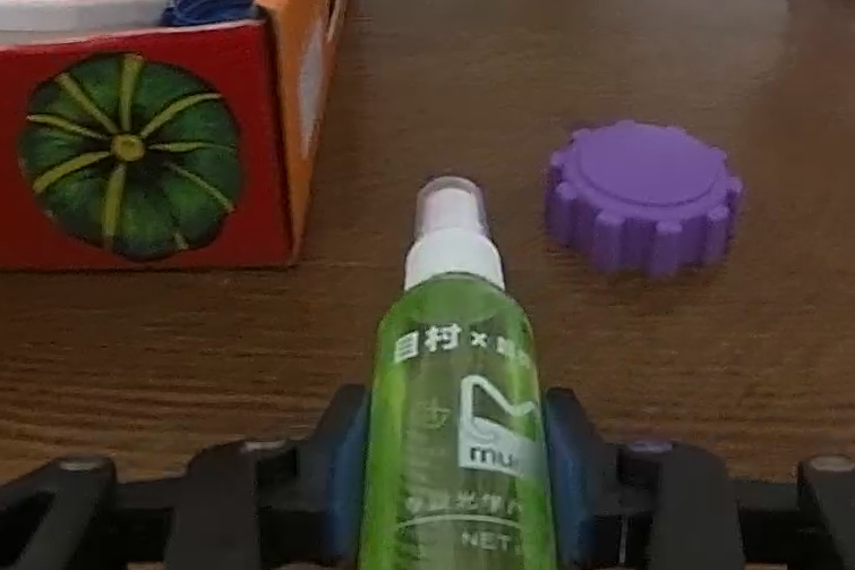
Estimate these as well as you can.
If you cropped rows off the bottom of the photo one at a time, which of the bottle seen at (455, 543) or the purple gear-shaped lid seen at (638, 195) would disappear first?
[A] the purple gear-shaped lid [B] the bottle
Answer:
B
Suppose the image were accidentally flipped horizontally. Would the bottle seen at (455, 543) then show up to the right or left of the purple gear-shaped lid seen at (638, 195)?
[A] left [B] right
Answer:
B
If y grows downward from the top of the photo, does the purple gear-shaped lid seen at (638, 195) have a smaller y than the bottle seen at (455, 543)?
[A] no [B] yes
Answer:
B
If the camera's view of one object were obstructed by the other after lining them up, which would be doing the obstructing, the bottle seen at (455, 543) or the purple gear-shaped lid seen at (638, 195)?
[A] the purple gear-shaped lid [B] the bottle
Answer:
B
